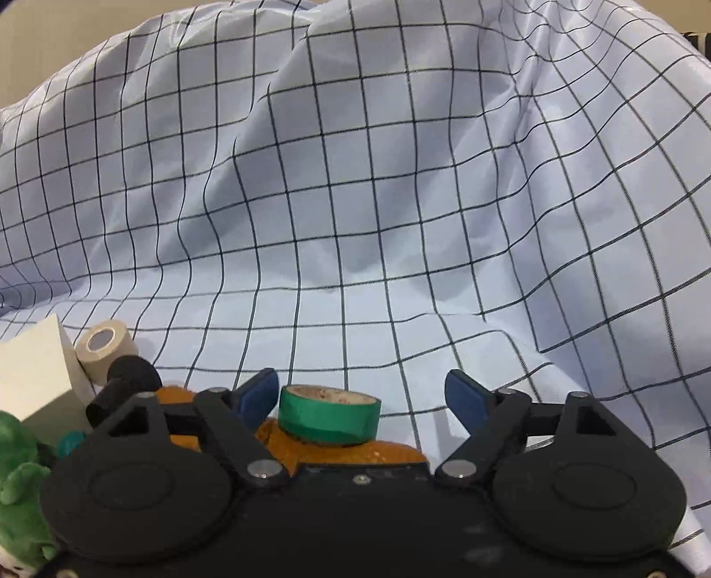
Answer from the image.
1. What's the z-distance of the green tape roll at 329,414 from the camera, in cm?
12.8 cm
2. How far into the scene is point 475,485, counting from the camera, in cm?
5.2 cm
3. Find the depth of point 179,106. Give it in cm.
22.3 cm
4. What distance is point 436,195 from the camera at, in cm?
23.9 cm
5. Can you tell how far the black cylinder at 129,378 is from the camera, in cm?
14.4 cm
6. What distance separates the beige tape roll at 105,351 from point 436,195, in cm?
26.6 cm
7. what's the real distance the black cylinder at 129,378 to point 353,388
Give it in cm.
13.1 cm
8. Which has more distance from the camera: the beige tape roll at 105,351 or point 553,113?
Point 553,113
